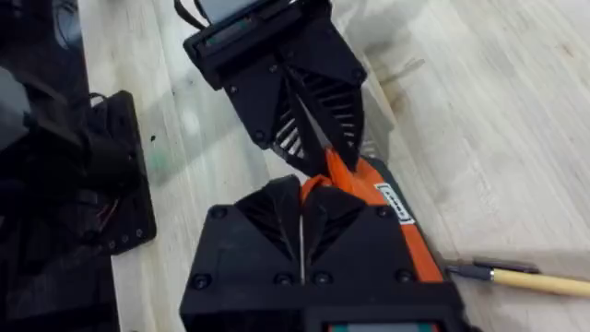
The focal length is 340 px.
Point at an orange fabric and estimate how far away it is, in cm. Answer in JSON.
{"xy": [357, 183], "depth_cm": 23.1}
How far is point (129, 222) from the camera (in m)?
0.384
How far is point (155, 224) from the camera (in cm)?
38.5
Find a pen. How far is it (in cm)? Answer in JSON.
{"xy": [514, 275], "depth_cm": 25.0}
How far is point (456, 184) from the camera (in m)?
0.285
